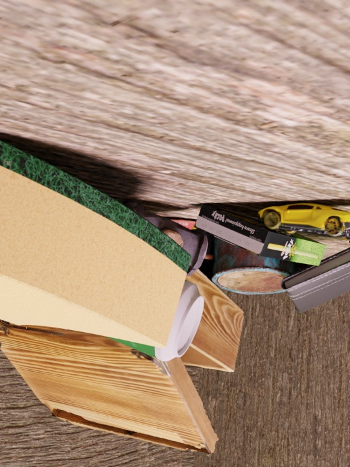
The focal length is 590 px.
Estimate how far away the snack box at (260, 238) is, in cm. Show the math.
Opposite edges: (197, 217), (321, 260)
Actual size ≈ 13.9 cm
Size in the image = sqrt((321 - 197)^2 + (260 - 217)^2) = 131 px
Depth = focal length * actual size / size in the image = 590 * 13.9 / 131 = 62.6 cm
